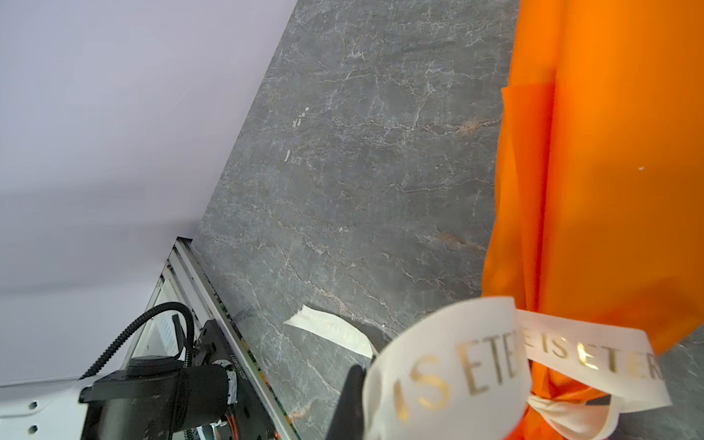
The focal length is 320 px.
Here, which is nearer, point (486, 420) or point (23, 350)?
point (486, 420)

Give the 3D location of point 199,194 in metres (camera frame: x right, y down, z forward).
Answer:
(-0.285, -0.048, 0.627)

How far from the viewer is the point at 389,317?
312mm

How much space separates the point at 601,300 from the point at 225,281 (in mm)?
482

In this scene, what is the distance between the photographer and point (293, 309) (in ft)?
1.32

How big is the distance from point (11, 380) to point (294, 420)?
1.848 feet

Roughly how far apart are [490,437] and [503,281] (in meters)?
0.13

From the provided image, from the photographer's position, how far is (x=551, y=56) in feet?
0.58

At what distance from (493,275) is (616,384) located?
0.08 meters

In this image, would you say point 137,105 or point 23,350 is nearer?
point 137,105

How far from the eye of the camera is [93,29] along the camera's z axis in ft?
1.47

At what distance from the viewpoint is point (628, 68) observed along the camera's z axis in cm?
12.8

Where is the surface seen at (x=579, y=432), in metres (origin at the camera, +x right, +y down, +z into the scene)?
(0.109, 0.095, 0.158)

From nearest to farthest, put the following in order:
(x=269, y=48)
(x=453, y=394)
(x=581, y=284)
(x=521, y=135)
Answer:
(x=453, y=394) < (x=581, y=284) < (x=521, y=135) < (x=269, y=48)

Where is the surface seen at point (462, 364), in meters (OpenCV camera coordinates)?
(0.024, 0.029, 0.071)

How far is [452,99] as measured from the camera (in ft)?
1.02

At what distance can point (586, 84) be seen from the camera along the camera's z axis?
139 millimetres

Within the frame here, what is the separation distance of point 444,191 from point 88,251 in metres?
0.60

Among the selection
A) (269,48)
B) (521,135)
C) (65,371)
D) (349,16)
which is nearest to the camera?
(521,135)

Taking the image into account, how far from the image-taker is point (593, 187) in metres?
0.14

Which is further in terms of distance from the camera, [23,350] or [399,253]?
[23,350]

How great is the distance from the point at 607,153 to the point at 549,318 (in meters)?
0.07

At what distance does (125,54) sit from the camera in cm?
47.7
